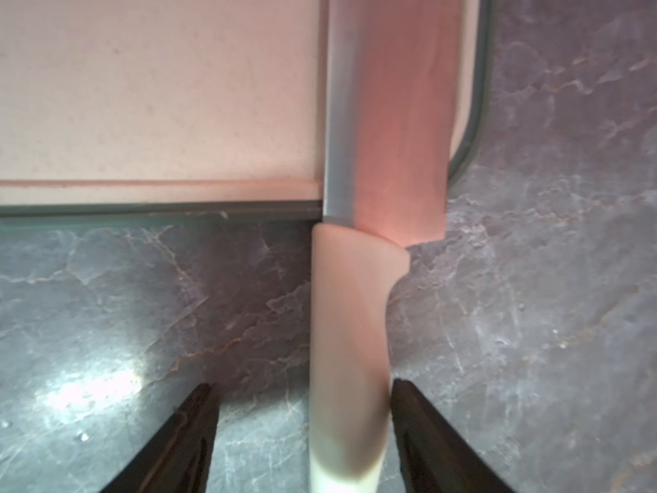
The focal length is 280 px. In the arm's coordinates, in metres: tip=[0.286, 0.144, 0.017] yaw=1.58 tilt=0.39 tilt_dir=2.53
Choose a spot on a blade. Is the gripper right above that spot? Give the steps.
Blade: at (388, 156)
Where the gripper would land: (295, 379)
Offset right in the picture ≈ 0.029 m
Offset up in the picture ≈ 0.077 m
Picture right, in the arm's axes = (cos(yaw), sin(yaw)) = (cos(1.58), sin(1.58)) = (-0.009, 1.000)
Picture up, in the arm's axes = (-sin(yaw), cos(yaw)) = (-1.000, -0.009)
Move = offset right * picture right + offset up * picture up = 0.029 * (-0.009, 1.000) + 0.077 * (-1.000, -0.009) = (-0.077, 0.028) m
Target = tip + move = (0.286, 0.144) + (-0.077, 0.028) = (0.209, 0.172) m
Distance to move = sqrt((-0.077)^2 + 0.028^2) = 0.082 m
Lined up (within 0.02 m)? 0.082 >= 0.02, so no
